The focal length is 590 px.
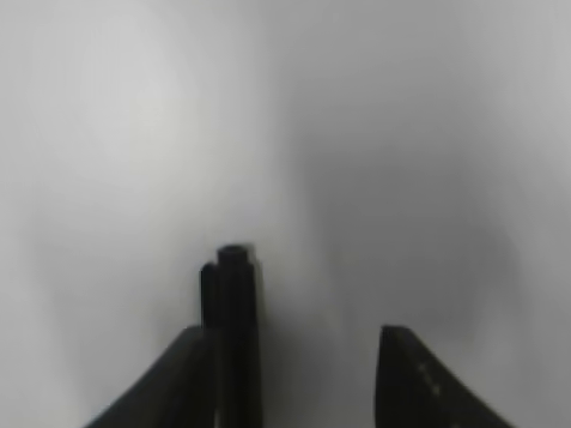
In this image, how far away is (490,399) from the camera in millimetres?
157

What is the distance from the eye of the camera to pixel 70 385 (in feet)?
0.501

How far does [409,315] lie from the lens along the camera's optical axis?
0.500 ft

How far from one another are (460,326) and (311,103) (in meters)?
0.069

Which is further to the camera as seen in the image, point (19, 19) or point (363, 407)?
point (363, 407)

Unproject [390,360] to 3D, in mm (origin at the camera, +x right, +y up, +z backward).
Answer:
(19, -26, -105)

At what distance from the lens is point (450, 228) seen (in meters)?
0.148

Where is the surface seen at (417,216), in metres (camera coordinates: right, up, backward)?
(0.033, -0.001, -0.148)

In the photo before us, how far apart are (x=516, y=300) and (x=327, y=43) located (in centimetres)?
8.1

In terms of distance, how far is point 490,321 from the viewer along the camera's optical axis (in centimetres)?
15.3

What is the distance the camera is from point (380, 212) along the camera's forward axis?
0.147 meters

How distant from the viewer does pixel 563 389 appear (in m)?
0.157

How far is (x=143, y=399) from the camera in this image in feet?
0.290

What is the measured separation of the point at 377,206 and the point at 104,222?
68 millimetres

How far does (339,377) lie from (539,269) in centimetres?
5.8

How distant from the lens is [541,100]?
0.143m

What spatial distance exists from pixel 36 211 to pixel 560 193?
0.424 ft

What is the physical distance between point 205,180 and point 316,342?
5.1 cm

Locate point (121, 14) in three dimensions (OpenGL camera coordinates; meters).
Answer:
(-0.038, 0.046, -0.136)
